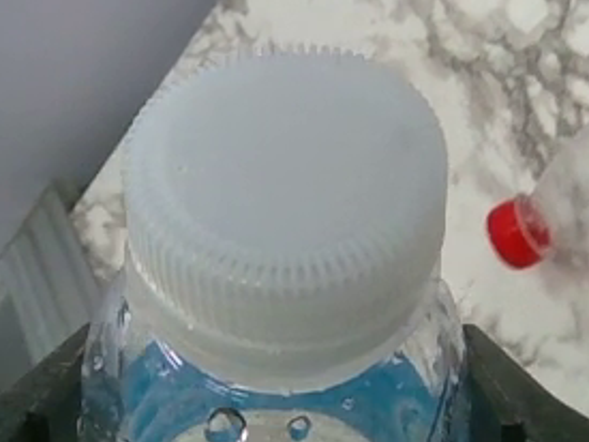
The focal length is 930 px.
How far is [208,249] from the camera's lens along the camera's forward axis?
0.328 feet

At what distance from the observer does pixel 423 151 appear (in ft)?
0.352

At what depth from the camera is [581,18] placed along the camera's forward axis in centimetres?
47.5

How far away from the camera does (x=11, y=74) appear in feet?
2.376

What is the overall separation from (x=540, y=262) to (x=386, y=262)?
0.370 meters

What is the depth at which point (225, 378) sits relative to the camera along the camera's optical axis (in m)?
0.111

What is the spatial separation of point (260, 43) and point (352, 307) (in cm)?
57.4

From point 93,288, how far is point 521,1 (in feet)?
1.288

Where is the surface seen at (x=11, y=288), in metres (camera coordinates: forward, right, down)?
(0.807, -0.243, 0.058)

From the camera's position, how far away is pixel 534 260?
0.423 metres

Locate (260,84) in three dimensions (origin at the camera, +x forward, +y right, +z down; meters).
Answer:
(0.115, -0.004, -0.017)

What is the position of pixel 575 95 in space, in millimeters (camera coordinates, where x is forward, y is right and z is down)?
(466, 142, -63)

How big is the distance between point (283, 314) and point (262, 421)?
1.9 cm

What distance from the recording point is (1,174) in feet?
2.544

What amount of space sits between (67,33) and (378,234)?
0.664 m

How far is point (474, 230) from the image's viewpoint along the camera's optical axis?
487 millimetres

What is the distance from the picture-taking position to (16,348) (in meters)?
0.781

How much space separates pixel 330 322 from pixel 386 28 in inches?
19.40
